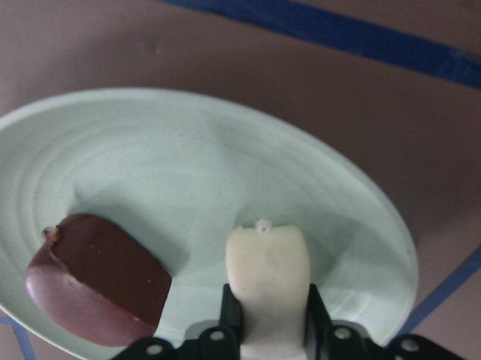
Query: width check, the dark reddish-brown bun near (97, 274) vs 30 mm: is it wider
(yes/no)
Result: yes
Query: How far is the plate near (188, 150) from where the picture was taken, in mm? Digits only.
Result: 133
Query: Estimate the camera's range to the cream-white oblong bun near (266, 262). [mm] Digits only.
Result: 140
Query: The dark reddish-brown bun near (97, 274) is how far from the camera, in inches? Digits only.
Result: 5.6
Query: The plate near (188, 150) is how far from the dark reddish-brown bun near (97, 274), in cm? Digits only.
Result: 6.4
